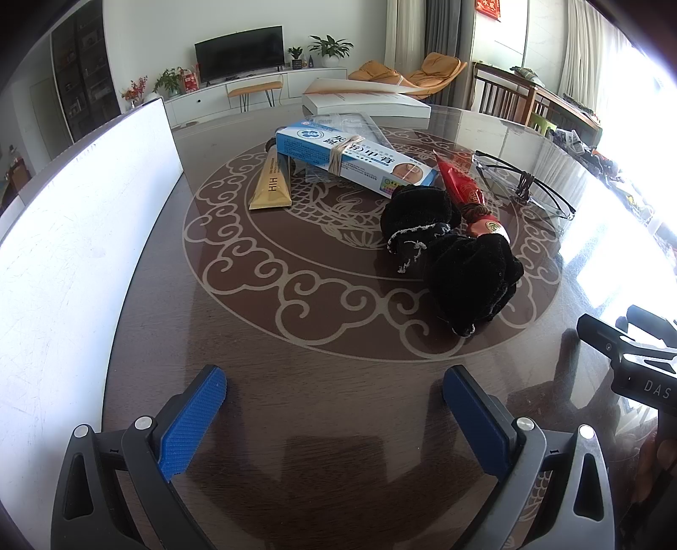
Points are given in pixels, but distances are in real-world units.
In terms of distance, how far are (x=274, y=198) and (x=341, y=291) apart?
0.102 m

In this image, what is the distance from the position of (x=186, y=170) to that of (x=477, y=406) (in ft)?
1.128

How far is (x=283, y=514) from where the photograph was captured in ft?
0.257

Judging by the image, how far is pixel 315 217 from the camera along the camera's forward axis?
0.606 ft

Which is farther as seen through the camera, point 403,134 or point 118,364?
point 403,134

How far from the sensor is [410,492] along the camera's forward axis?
0.273 ft

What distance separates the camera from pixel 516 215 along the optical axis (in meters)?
0.196

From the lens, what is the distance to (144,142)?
0.159 meters

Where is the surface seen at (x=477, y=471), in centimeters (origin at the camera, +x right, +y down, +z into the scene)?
(6.7, 8.2, 8.5)

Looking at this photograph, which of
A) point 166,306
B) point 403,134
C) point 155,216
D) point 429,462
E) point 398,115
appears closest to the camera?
point 429,462

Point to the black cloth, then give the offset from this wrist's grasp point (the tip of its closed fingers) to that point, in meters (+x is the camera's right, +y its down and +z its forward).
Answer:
(461,262), offset (0.061, -0.049, -0.020)

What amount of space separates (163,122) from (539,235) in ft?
1.281

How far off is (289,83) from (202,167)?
2.639 m

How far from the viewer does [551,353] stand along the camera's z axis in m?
0.116

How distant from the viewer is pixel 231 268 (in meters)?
0.157

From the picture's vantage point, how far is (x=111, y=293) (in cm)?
12.7

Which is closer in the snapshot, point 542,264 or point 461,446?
point 461,446

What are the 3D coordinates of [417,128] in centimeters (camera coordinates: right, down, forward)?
(13.2, -25.2, 32.5)
